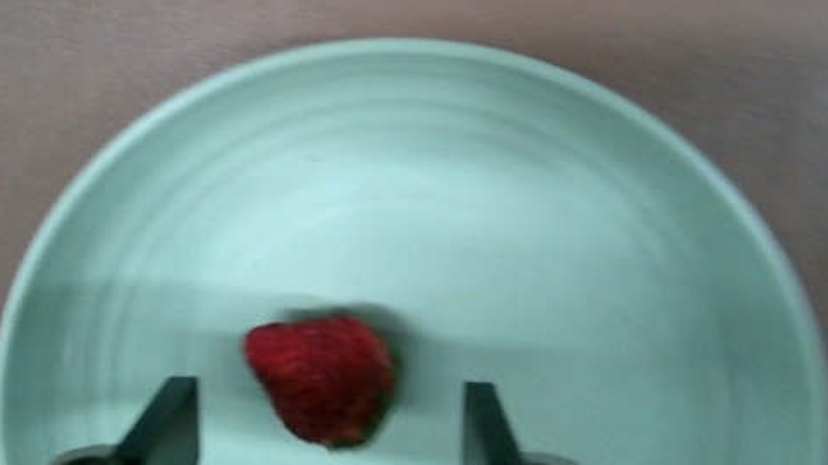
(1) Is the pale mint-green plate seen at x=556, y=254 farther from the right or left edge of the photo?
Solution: left
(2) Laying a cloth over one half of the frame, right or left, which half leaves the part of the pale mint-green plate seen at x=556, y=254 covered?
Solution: right
